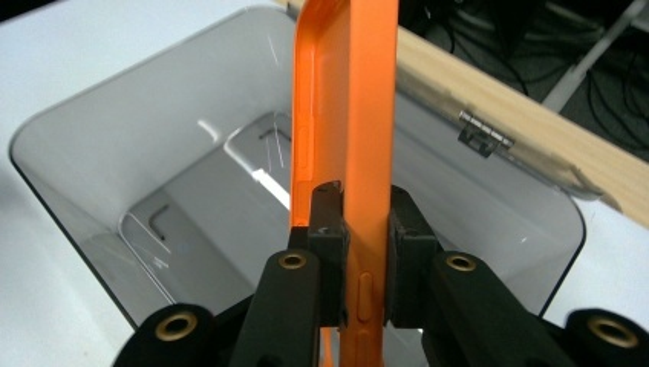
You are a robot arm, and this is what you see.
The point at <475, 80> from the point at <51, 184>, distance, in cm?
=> 38.0 centimeters
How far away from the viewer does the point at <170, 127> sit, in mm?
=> 235 millimeters
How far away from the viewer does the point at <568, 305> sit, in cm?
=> 22.8 centimeters
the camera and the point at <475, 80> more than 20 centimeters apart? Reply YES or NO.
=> YES
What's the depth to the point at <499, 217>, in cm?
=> 25.9 centimeters
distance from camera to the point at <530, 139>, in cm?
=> 32.3 centimeters
